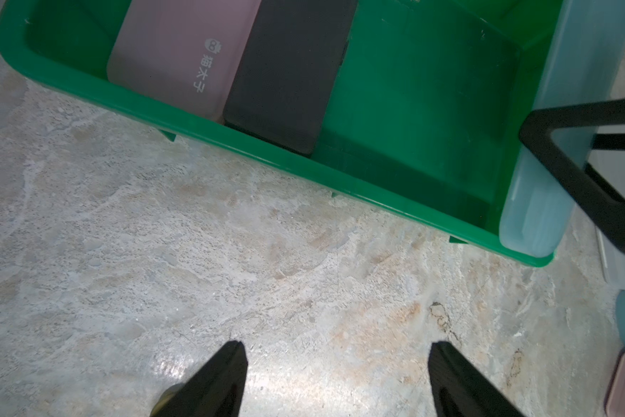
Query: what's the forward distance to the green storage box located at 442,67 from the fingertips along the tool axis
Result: Roughly 21.7 centimetres.
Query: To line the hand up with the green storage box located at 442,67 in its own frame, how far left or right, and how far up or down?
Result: Shift 10.6 centimetres to the right and 10.4 centimetres up.
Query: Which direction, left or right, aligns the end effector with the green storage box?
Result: I'd say right.
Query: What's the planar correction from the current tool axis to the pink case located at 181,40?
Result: To line the gripper up with the pink case located at 181,40 in its own frame, it should move 10.8 centimetres to the left and 11.4 centimetres up.
